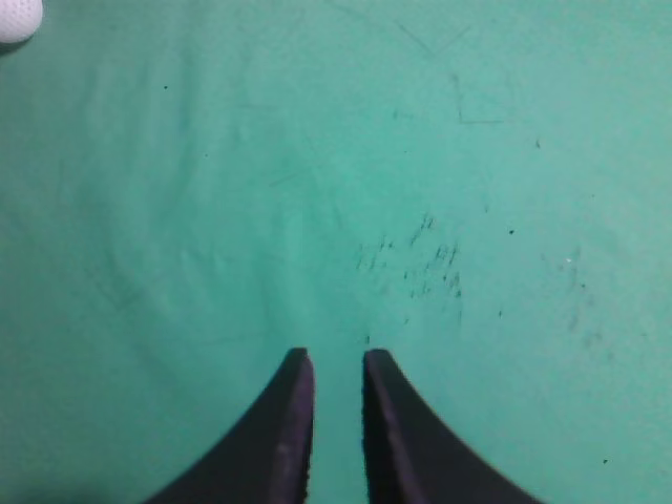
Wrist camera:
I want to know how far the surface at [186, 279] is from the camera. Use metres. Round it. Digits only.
0.27

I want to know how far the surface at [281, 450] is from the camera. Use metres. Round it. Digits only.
0.07

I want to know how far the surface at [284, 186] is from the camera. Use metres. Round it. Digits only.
0.28

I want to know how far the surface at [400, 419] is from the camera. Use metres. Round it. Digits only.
0.08

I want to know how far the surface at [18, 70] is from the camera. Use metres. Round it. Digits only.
0.31

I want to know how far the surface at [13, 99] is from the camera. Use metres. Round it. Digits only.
0.30

